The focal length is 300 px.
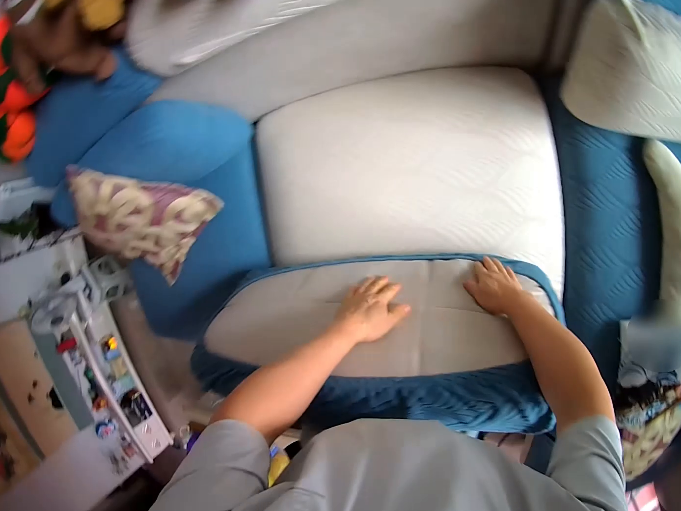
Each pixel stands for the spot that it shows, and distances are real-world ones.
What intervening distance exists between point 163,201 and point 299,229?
15.44 inches

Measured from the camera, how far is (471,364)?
1.272 feet

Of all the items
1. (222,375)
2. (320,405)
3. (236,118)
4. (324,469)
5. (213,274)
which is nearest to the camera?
(324,469)

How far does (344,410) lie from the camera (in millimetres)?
434

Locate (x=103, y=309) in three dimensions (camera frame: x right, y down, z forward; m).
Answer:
(-2.035, 0.437, 1.994)

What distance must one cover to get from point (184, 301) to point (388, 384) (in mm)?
854

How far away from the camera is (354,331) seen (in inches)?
16.98

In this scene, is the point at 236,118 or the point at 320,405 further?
the point at 236,118

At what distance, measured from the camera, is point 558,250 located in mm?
634

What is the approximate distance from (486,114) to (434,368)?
57.5 cm

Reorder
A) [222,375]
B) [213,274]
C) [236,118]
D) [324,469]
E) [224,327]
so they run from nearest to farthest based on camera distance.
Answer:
[324,469] < [222,375] < [224,327] < [236,118] < [213,274]

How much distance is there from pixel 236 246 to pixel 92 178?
0.47 meters

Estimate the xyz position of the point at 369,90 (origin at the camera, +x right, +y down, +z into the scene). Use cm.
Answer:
(7.6, -41.5, 68.2)

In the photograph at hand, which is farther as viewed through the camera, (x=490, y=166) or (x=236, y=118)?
(x=236, y=118)

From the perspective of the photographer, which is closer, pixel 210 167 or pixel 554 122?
pixel 554 122

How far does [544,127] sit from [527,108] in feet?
0.21

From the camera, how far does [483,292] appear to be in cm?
47.9

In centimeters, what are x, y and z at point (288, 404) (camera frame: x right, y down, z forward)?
(-6.1, 18.1, 33.4)

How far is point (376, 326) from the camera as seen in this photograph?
45.6 centimetres

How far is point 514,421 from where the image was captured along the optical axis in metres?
0.35

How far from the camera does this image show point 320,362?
385mm

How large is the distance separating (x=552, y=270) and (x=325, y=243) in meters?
0.60

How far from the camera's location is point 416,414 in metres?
0.38
